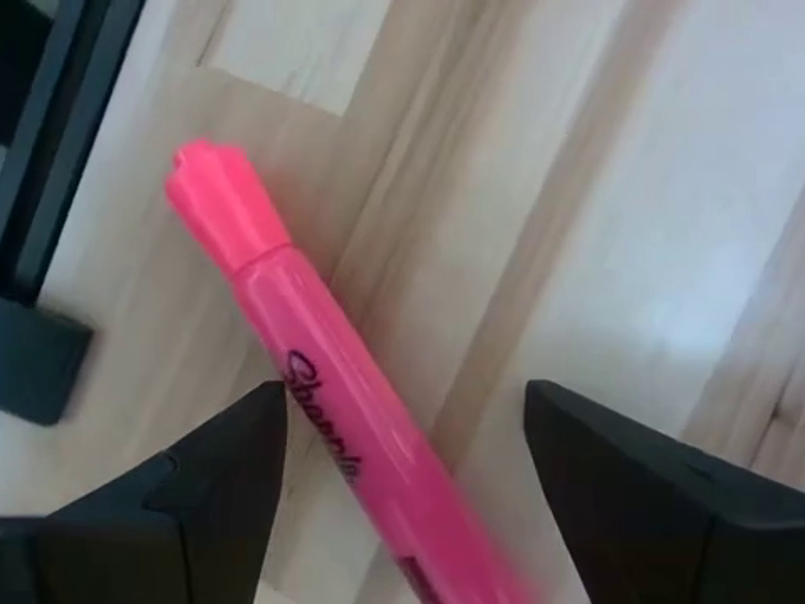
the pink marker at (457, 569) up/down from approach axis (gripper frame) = down: 1.5 centimeters
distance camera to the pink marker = 8.7 centimeters
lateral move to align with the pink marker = right: 0.6 centimeters
